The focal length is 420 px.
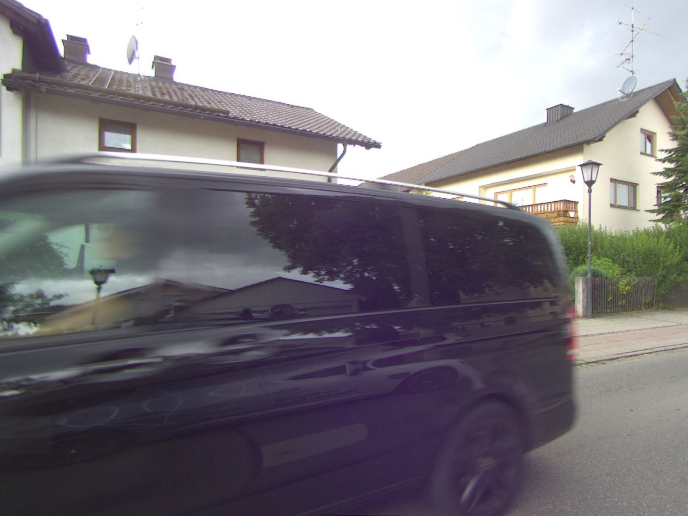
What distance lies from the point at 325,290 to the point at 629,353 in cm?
729

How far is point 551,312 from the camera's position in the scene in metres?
2.55

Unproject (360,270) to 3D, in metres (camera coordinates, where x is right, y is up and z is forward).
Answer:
(0.08, -0.06, 2.15)

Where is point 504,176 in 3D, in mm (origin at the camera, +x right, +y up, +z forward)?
(8739, 4249, 22745)

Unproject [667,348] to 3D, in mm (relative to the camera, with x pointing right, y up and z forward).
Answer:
(5956, -1602, 7541)

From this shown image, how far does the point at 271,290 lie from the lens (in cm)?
222

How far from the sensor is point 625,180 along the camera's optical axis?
20.8 m

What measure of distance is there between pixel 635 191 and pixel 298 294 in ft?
80.2

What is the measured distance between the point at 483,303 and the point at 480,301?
24 millimetres

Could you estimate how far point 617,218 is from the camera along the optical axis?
20.2m

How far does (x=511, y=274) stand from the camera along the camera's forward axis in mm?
2729

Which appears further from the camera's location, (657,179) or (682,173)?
(657,179)

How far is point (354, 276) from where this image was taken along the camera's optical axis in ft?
6.80

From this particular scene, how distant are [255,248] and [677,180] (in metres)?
22.2

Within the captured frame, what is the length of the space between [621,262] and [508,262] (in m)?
14.3

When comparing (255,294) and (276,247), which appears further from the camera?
(276,247)

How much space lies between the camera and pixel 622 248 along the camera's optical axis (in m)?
14.3

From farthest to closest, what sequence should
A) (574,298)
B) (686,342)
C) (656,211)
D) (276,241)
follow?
(656,211), (686,342), (574,298), (276,241)

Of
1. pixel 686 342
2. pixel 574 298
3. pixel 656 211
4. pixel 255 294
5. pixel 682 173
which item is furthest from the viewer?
pixel 656 211

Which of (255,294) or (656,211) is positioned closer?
(255,294)

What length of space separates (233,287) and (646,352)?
7943mm

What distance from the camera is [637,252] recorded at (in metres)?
13.7

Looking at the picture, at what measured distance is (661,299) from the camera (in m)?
13.7
